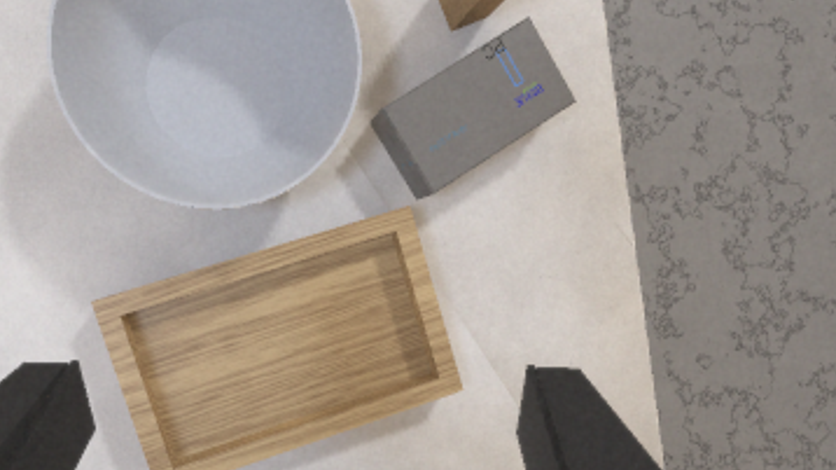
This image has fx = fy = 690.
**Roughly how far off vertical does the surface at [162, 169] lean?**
Around 34 deg

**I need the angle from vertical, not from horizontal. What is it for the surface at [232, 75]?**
Around 90 deg

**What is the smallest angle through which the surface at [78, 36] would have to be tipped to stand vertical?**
Around 18 deg

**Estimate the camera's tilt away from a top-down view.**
Around 14 deg

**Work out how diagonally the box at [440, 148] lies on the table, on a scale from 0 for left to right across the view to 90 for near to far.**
Around 33 deg

